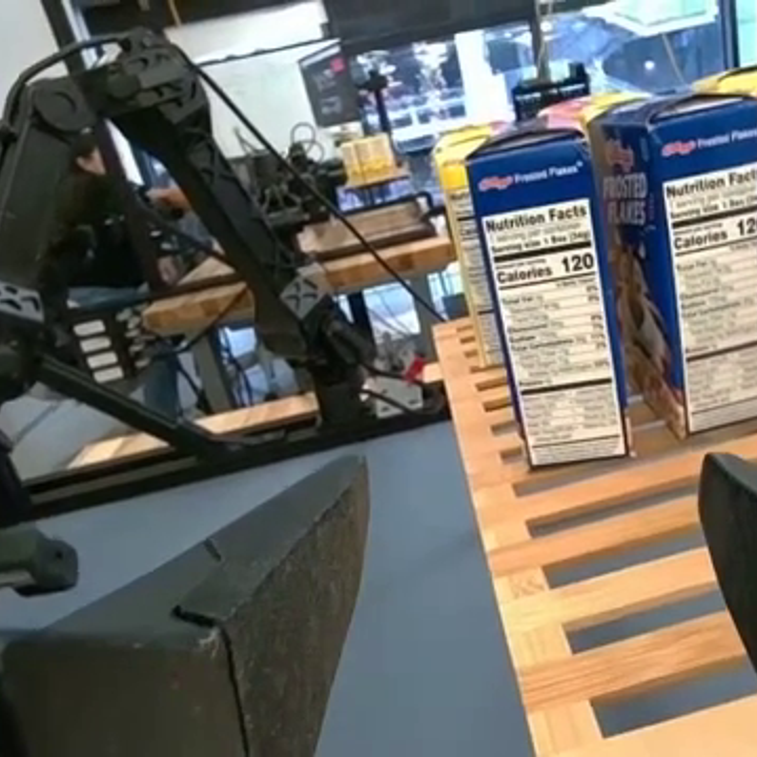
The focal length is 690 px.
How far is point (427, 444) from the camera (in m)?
0.689
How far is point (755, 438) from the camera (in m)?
0.258
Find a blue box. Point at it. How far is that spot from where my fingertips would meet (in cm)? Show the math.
Where the fingertips would meet: at (550, 493), depth ≈ 10.9 cm
Blue box: at (680, 146), depth ≈ 22.9 cm
Forward = object depth − fingertip depth = 22.9 − 10.9 = 12.0 cm
Right of the fingertips ≈ 5.5 cm
Down from the fingertips ≈ -9.5 cm
Total distance = √(forward² + right² + down²) = √(12.0² + 5.5² + (-9.5)²) = 16.3 cm
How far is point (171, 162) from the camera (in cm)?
57.0
